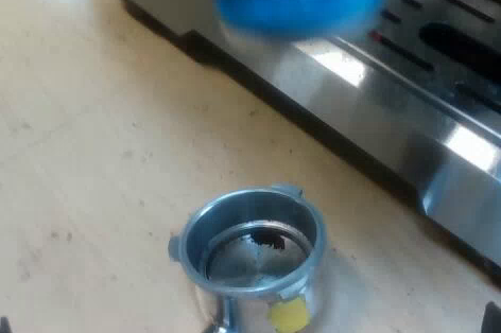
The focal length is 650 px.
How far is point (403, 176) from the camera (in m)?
0.294
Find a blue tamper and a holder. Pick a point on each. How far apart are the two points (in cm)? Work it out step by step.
Blue tamper: at (301, 1), depth ≈ 17.8 cm
Holder: at (254, 250), depth ≈ 28.3 cm
Difference in the image plane ≈ 7.2 cm
Depth difference = 28.3 − 17.8 = 10.5 cm
Straight-line distance = √(difference in the image plane² + depth difference²) = √(7.2² + 10.5²) = 12.7 cm
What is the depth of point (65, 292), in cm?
28.3
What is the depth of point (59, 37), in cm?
38.0
